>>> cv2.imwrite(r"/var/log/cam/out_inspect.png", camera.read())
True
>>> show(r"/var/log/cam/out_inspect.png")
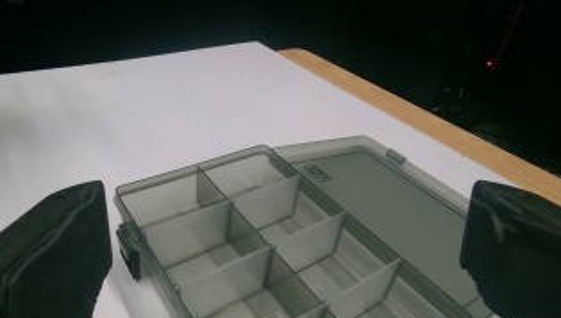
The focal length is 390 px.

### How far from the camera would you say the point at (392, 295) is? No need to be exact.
About 25cm

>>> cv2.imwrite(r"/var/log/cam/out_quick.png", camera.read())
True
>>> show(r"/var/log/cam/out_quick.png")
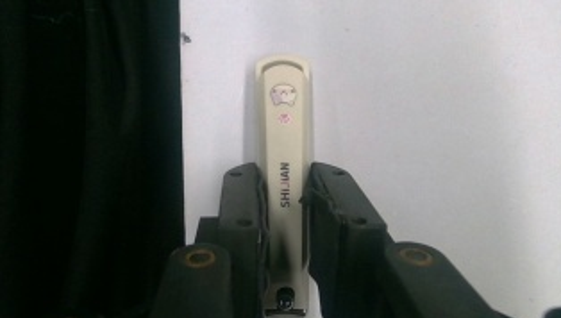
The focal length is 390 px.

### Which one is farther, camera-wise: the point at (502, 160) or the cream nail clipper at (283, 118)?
The point at (502, 160)

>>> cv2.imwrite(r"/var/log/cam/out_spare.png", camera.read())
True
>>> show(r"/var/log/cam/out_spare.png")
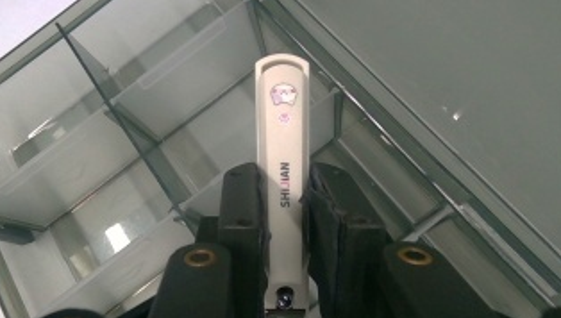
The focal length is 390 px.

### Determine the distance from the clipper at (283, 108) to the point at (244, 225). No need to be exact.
About 3cm

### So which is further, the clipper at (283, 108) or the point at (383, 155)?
The point at (383, 155)

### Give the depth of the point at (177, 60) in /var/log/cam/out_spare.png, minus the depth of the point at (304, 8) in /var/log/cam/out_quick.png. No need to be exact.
2cm

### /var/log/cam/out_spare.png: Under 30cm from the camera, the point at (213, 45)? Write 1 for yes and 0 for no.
1

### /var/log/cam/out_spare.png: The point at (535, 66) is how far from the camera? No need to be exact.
About 16cm

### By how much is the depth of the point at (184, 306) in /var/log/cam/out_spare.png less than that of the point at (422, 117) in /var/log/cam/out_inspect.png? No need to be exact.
49cm

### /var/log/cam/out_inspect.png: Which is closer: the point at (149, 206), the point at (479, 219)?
The point at (479, 219)

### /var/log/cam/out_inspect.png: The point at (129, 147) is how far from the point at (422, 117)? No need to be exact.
About 39cm

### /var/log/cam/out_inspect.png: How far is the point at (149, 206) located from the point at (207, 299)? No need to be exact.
About 9cm

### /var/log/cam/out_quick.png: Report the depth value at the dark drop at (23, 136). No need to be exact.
About 11cm

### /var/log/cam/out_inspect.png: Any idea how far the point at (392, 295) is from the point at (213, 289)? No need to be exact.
About 12cm

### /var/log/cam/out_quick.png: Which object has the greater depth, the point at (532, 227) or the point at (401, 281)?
The point at (532, 227)

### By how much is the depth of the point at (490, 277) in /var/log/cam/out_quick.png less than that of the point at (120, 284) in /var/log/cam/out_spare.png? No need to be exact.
2cm

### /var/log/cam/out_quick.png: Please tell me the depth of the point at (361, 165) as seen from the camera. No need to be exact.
About 11cm

